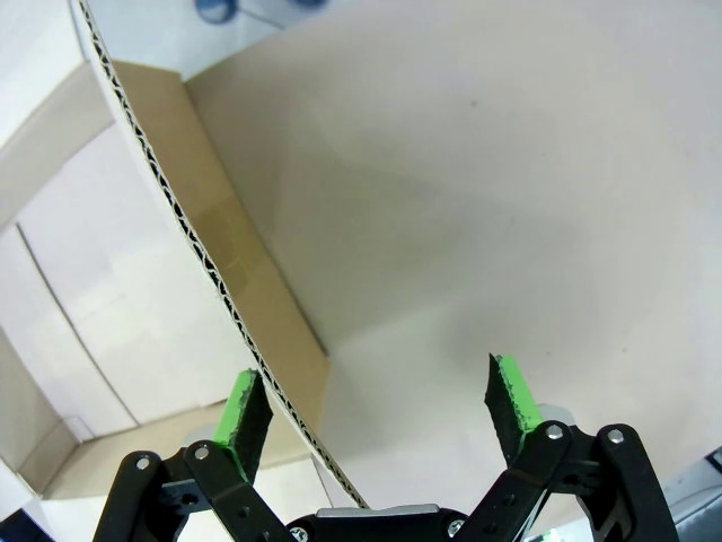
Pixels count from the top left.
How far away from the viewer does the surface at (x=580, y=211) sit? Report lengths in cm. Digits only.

28.2

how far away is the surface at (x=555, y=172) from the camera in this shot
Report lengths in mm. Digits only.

273

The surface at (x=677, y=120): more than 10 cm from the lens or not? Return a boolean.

True

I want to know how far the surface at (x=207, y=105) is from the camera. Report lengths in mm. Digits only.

264

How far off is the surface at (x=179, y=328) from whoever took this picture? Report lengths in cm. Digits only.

32.0

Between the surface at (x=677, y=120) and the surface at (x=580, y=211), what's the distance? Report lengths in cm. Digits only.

12.4

